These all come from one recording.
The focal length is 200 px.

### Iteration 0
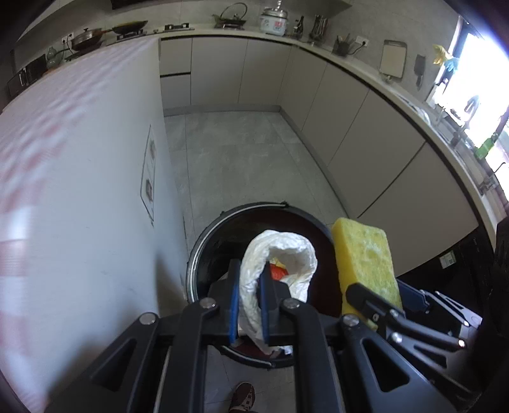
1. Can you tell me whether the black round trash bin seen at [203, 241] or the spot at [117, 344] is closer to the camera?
spot at [117, 344]
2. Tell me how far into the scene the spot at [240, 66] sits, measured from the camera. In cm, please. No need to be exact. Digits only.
128
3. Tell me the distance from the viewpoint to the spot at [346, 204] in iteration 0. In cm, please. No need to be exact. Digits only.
121

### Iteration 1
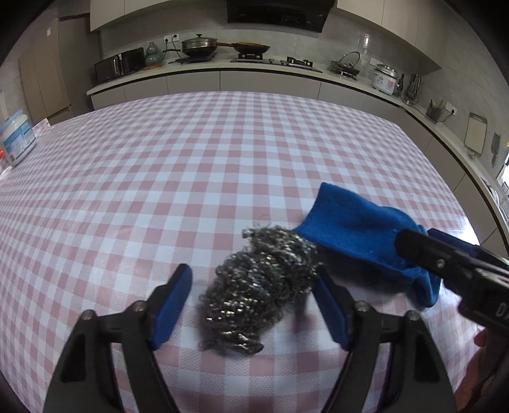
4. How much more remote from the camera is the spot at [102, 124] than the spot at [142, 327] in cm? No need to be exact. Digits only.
26
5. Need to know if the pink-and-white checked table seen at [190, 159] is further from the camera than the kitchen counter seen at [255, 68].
no
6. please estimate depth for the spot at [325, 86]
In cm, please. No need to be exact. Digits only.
122
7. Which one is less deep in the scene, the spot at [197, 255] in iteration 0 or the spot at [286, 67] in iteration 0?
spot at [197, 255] in iteration 0
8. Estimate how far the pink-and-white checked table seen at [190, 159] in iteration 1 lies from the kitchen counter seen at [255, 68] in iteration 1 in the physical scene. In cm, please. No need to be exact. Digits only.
142
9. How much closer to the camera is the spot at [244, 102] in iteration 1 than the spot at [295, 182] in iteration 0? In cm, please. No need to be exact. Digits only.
95
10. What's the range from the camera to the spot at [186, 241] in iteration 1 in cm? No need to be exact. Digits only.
16
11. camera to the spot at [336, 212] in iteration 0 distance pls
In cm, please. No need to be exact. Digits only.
124
